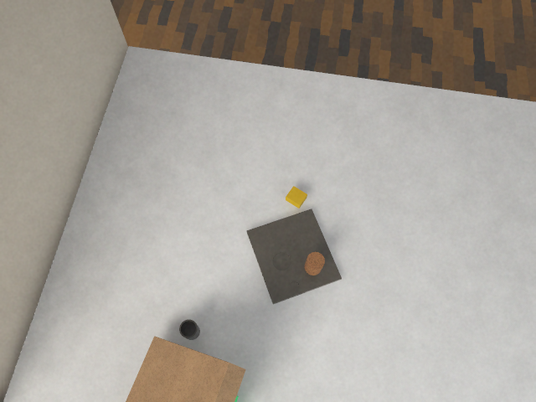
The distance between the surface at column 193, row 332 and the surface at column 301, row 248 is 28.1 cm.
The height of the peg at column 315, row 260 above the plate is 5.0 cm.
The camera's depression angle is 67 deg.
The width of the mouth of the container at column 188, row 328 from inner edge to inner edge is 2.9 cm.
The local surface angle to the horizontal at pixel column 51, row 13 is 90 deg.
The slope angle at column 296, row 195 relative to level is 1 deg.
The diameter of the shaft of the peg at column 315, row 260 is 3.6 cm.
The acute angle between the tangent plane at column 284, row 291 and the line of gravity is 89 deg.
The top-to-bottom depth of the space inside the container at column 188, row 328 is 4.3 cm.
